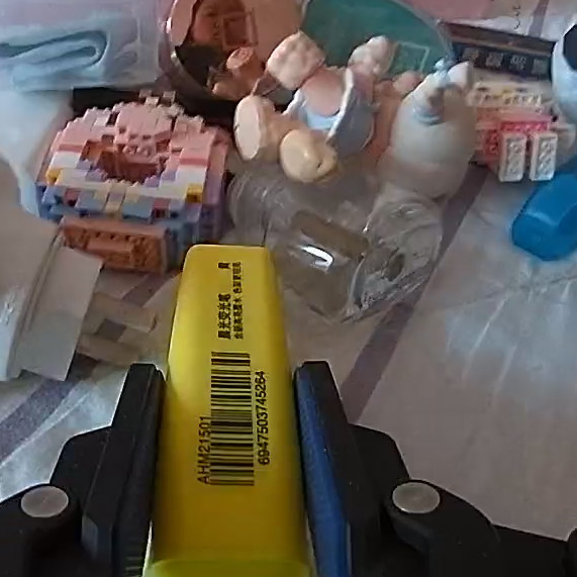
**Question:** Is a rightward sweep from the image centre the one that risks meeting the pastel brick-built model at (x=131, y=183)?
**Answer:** no

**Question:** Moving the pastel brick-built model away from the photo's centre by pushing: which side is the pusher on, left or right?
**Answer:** right

